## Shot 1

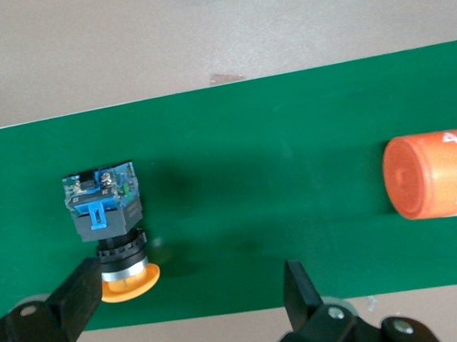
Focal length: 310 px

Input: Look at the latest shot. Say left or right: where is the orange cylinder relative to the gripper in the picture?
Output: right
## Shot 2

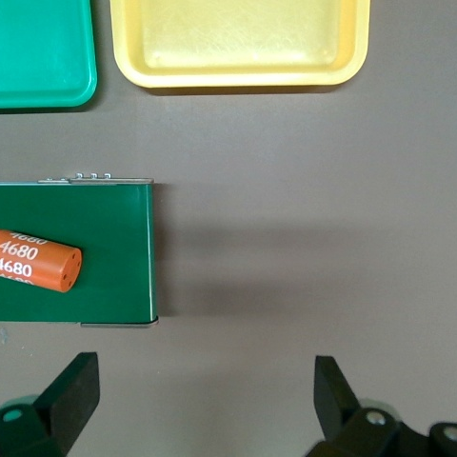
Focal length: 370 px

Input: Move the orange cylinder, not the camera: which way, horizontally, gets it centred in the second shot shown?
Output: right
